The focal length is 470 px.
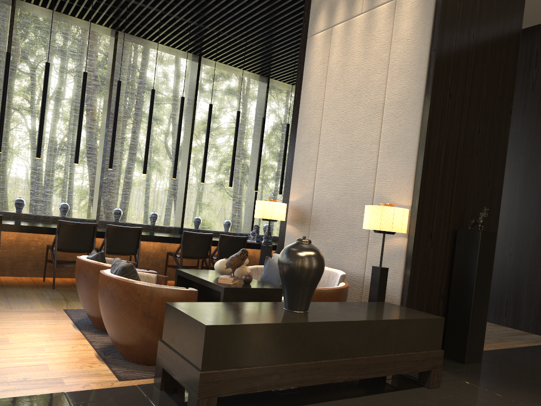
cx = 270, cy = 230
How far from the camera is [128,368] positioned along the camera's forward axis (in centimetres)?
312

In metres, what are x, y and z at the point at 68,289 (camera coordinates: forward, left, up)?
(5.63, 2.43, -0.71)

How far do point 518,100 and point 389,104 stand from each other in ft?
10.4

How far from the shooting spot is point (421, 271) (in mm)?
4206

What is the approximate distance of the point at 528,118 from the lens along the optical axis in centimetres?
643

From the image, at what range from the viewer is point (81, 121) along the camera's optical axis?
6.42m

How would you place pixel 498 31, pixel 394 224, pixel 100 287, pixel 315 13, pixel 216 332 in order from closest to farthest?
pixel 216 332
pixel 100 287
pixel 394 224
pixel 498 31
pixel 315 13

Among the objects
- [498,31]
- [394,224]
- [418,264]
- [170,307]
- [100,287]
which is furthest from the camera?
[498,31]

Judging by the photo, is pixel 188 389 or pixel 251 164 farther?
pixel 251 164

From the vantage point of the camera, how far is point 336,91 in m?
5.22

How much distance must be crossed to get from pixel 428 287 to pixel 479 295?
453 mm

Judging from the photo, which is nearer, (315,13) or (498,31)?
(498,31)

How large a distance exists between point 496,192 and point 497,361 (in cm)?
167

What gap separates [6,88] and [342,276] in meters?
4.84

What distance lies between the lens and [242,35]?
7460 mm

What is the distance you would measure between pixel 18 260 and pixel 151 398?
437 centimetres

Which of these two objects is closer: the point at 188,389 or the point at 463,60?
the point at 188,389

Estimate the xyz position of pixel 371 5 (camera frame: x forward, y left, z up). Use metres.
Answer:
(4.86, -1.05, 2.34)

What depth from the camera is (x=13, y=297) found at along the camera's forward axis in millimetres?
4874

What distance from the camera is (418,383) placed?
3.47 meters

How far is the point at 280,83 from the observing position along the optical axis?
959cm

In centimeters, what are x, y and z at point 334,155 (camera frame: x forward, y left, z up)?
(516, -70, 83)

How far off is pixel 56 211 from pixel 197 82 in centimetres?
1333
